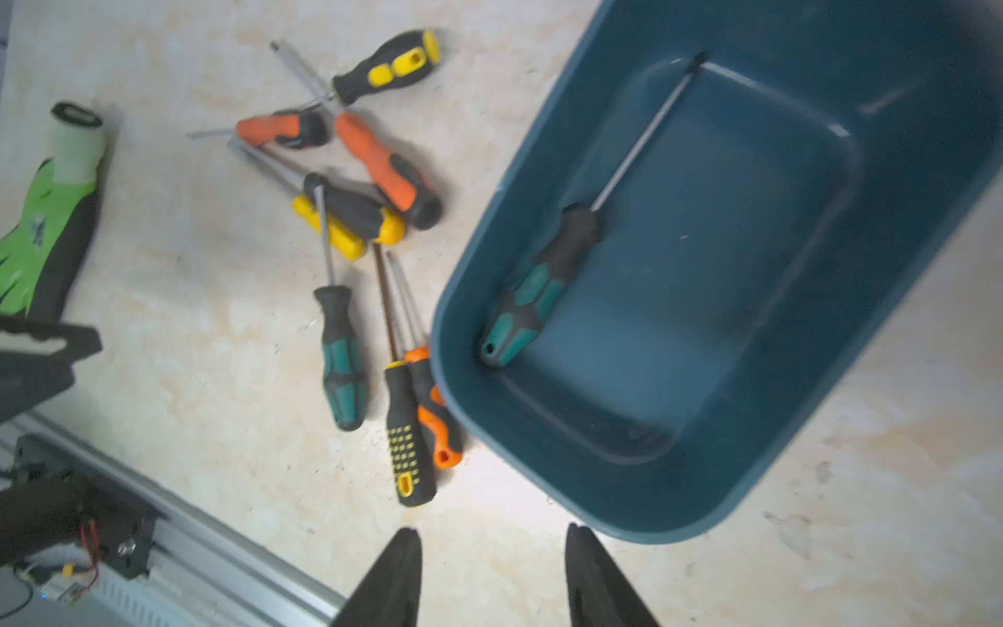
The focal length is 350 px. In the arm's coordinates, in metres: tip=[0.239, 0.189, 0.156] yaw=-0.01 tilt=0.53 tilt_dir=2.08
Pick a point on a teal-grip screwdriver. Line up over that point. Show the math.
Teal-grip screwdriver: at (346, 386)
Spot straight below the gripper: (555, 412)
Offset right in the image ≈ -0.145 m
Offset up in the image ≈ 0.012 m
Image right, in the arm's axes = (cos(yaw), sin(yaw)) = (cos(-0.01), sin(-0.01)) = (1.000, -0.010)
Image up, in the arm's axes = (-sin(yaw), cos(yaw)) = (0.010, 1.000)
Move = offset right × image right + offset up × image up = -0.145 × (1.000, -0.010) + 0.012 × (0.010, 1.000) = (-0.145, 0.013) m
New position = tip + move = (0.239, 0.189) + (-0.145, 0.013) = (0.094, 0.202) m
Length of the move = √((-0.145)² + 0.013²) = 0.146 m
Lined up before moving (within 0.02 m)? 0.146 ≥ 0.02, so no
